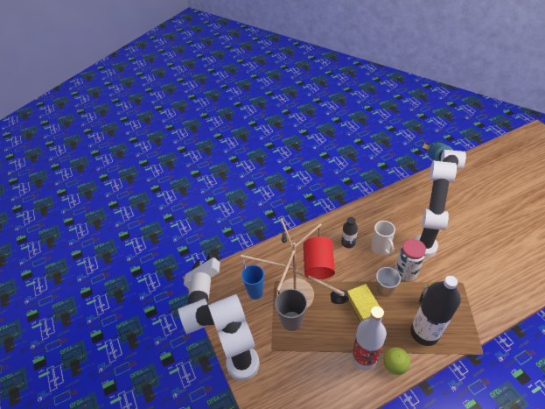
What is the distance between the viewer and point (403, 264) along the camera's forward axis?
4.552 feet

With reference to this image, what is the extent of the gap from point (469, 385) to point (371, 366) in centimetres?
98.1

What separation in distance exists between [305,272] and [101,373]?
135.3 centimetres

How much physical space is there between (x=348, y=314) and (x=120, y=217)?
1.80 metres

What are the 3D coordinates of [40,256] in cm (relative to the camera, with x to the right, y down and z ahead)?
(-137.3, 30.6, 253.2)

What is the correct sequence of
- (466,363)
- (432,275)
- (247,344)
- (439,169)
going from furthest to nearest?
(466,363) > (432,275) > (439,169) > (247,344)

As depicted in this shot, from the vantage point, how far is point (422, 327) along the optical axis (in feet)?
4.08

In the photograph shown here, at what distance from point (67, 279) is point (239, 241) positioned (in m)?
0.99

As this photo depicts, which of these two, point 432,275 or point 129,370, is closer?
point 432,275

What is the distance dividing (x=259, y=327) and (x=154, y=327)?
1.03m

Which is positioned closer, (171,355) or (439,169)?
(439,169)

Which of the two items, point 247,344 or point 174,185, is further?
point 174,185

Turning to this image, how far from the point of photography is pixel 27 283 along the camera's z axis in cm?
241.4

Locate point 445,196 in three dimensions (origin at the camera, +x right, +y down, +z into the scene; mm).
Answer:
(560, -25, 1378)

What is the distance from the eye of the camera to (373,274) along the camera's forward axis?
147.7cm

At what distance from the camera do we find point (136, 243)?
8.383ft

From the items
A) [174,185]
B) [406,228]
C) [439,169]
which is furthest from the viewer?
[174,185]

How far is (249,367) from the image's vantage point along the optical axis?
4.119ft

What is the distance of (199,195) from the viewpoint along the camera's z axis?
278.4 cm

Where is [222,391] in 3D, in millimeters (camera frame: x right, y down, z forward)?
(-231, 862, 1976)

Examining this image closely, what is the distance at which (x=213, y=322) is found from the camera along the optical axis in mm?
1155

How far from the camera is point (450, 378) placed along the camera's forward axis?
1.96 metres

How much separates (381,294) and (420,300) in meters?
0.12
